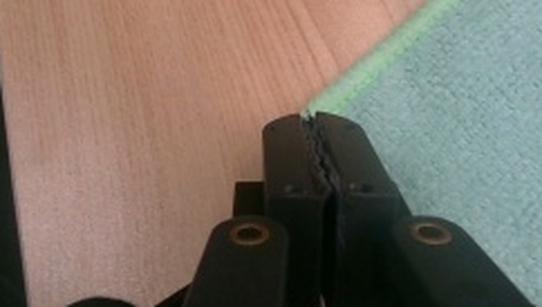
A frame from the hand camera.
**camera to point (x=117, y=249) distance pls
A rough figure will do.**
12 centimeters.

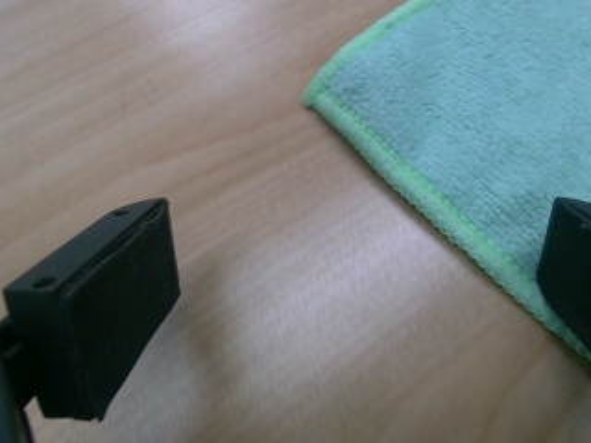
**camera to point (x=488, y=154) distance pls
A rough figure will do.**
11 centimeters.

